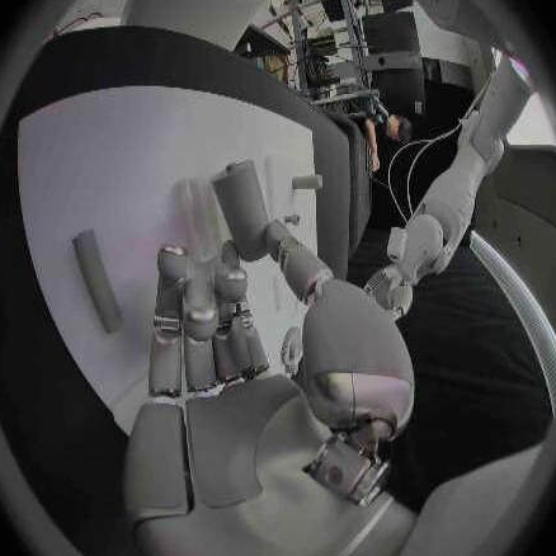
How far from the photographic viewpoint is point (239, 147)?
14.9cm

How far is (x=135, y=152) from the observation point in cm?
7.7

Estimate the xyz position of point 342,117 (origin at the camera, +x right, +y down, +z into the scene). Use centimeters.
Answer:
(35.3, -69.3, 72.9)

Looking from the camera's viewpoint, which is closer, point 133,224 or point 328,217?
point 133,224

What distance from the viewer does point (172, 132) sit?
0.094 meters

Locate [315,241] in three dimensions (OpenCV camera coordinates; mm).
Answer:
(79, -61, 349)

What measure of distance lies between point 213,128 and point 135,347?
15.9 cm

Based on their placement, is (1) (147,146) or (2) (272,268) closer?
(1) (147,146)

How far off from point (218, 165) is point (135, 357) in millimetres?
147

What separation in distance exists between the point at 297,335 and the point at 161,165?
285 mm

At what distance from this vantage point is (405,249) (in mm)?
291

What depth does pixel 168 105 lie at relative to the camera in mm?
85

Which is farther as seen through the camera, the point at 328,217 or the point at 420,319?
the point at 420,319

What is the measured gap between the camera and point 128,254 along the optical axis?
87 millimetres

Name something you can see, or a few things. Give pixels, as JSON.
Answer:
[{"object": "loose grey bar", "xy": [95, 279]}]

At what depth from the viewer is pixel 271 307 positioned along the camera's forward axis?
0.238 meters

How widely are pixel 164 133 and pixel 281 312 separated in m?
0.235

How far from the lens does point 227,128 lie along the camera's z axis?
0.441ft
